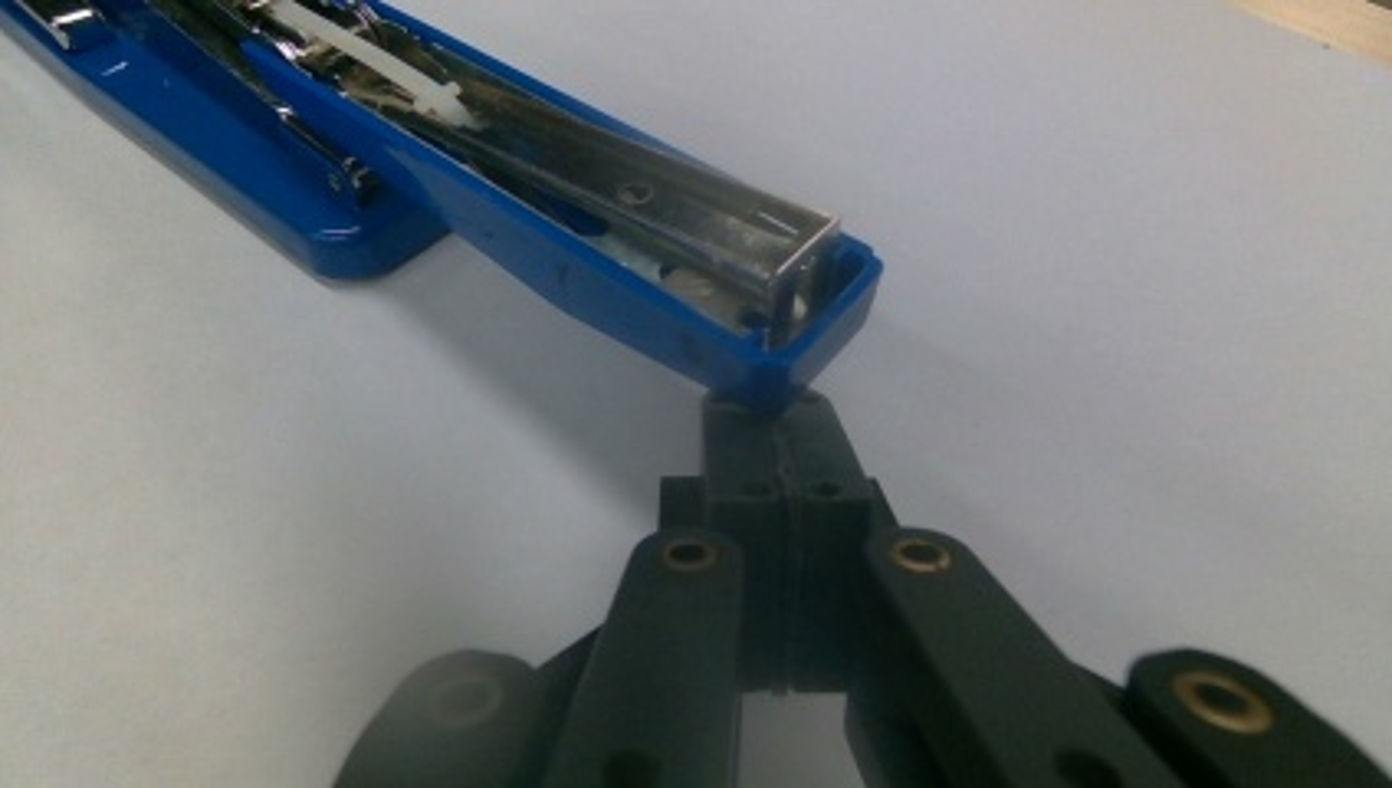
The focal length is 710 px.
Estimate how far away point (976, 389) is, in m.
0.135
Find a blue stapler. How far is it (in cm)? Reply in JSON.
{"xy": [359, 132], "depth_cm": 11.5}
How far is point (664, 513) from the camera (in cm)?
8.2
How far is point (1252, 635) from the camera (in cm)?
11.5
